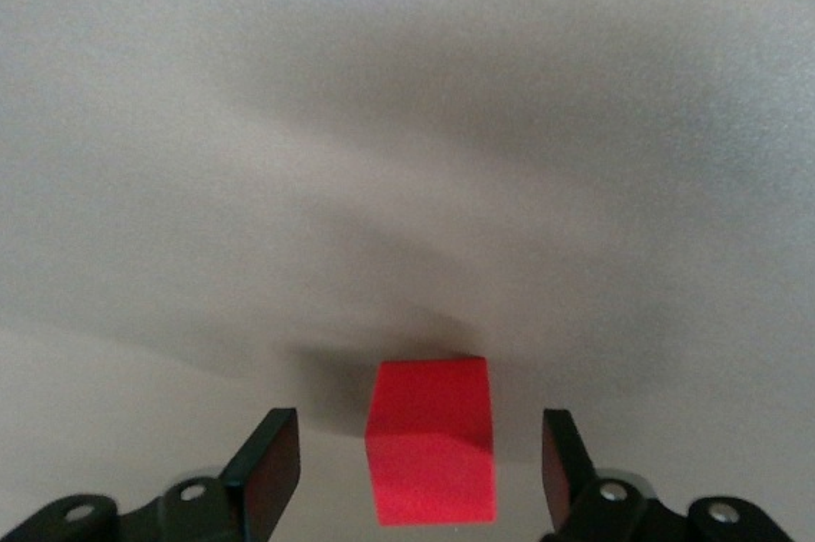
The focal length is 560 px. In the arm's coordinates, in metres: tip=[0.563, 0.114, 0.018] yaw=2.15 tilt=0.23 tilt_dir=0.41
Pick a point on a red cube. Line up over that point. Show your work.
Red cube: at (432, 440)
Going straight down, the gripper lands at: (419, 455)
Offset right in the picture ≈ 0.005 m
Offset up in the picture ≈ 0.016 m
Picture right, in the arm's axes = (cos(yaw), sin(yaw)) = (cos(2.15), sin(2.15)) = (-0.547, 0.837)
Picture up, in the arm's axes = (-sin(yaw), cos(yaw)) = (-0.837, -0.547)
Move = offset right × picture right + offset up × picture up = 0.005 × (-0.547, 0.837) + 0.016 × (-0.837, -0.547) = (-0.016, -0.005) m
Goal = tip + move = (0.563, 0.114) + (-0.016, -0.005) = (0.547, 0.109) m
Length of the move = √((-0.016)² + (-0.005)²) = 0.017 m
Lined up already (within 0.02 m)? 0.017 < 0.02, so yes
